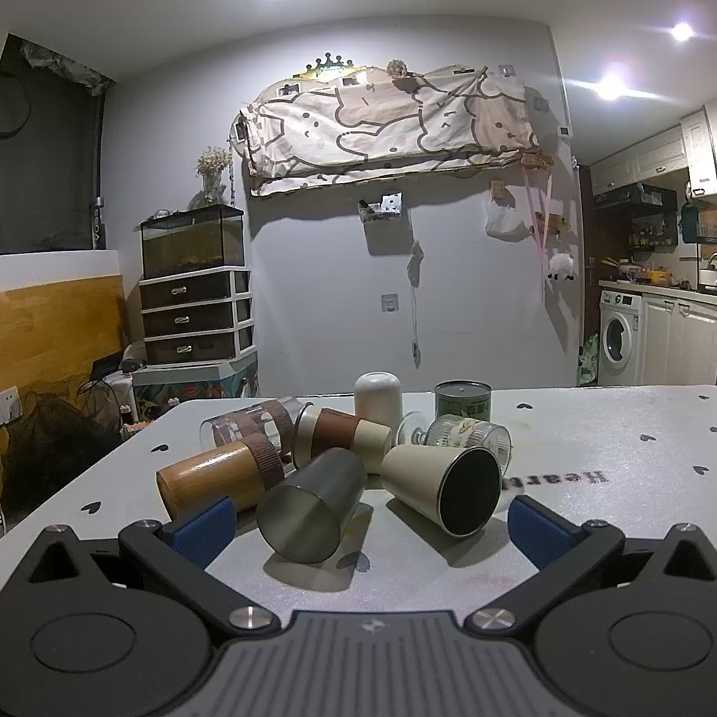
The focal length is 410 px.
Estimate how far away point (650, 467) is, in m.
0.432
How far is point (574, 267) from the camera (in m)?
1.206
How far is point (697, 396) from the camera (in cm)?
65.9
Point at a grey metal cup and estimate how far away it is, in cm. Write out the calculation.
Location: (304, 516)
Opposite edges: (293, 473), (341, 539)
Apparent size = √((341 - 293)² + (539 - 473)²) = 82 px
Physical size ≈ 6.7 cm
Depth = focal length × physical size / apparent size = 410 × 6.7 / 82 = 33.5 cm
